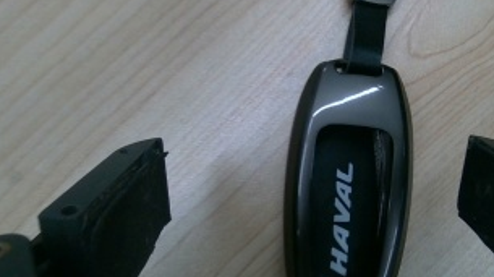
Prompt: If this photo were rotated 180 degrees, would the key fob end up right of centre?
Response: no

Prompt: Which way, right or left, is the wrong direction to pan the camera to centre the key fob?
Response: left

